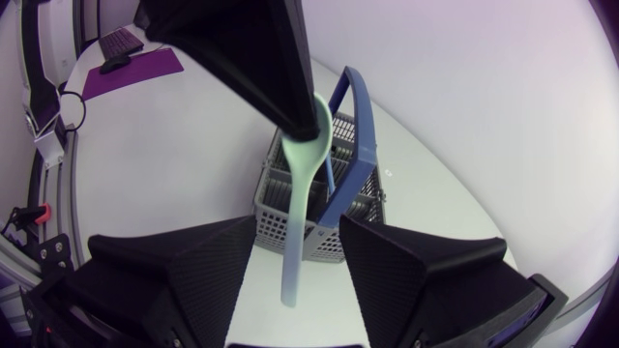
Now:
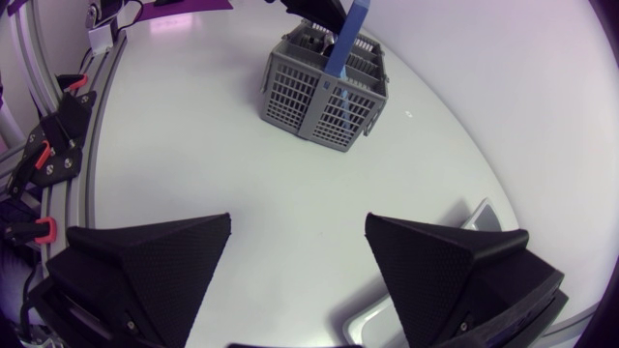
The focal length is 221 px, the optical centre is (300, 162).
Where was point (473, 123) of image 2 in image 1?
[449, 153]
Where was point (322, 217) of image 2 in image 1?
[332, 324]
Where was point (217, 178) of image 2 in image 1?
hidden
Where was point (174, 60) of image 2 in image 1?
[134, 166]
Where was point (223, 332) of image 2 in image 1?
out of view
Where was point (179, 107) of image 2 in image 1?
hidden
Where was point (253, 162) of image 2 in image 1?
[257, 293]
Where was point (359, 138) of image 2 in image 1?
hidden
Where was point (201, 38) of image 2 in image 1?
[156, 125]
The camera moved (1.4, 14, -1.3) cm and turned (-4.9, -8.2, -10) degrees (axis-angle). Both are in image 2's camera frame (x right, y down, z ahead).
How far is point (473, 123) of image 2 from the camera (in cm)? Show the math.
In image 1: (449, 153)
Lens distortion: too large to triangulate
Depth by eye ≈ 53.5 cm
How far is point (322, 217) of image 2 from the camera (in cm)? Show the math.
In image 1: (332, 324)
Lens distortion: too large to triangulate
Depth by eye ≈ 26.4 cm
